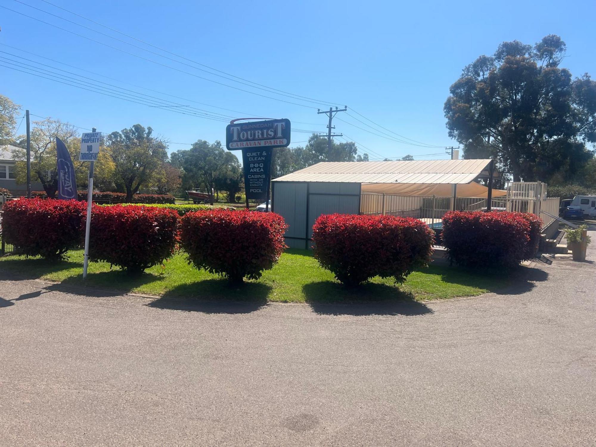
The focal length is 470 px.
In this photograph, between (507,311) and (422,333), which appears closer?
(422,333)

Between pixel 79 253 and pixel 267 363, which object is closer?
pixel 267 363

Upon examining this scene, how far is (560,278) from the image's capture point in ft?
38.4

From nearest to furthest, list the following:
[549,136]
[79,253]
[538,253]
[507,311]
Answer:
[507,311]
[79,253]
[538,253]
[549,136]

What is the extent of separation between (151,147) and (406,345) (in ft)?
129

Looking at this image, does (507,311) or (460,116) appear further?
(460,116)

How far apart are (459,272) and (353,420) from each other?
8.50 metres

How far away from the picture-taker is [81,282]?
9.10m

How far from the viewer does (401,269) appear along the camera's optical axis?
8633 millimetres

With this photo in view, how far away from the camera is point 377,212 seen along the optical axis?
15.5 m

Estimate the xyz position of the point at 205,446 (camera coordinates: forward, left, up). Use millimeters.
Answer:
(3430, 677, -1634)

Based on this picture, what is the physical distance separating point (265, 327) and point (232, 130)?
24.2ft

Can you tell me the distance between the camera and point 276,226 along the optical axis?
8812 mm

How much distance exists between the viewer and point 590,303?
884cm

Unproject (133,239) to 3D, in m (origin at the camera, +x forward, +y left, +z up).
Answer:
(9.09, 3.20, -0.30)

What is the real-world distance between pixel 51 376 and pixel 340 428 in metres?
2.90

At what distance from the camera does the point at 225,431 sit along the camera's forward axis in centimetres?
365

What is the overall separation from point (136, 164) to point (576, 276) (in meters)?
36.3

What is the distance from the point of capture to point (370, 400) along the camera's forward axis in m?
4.29

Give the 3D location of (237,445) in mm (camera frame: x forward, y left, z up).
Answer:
(3455, 448, -1640)

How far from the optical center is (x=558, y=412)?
162 inches

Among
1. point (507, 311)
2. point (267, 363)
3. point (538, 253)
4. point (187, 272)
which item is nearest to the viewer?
point (267, 363)

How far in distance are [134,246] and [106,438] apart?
19.6 ft
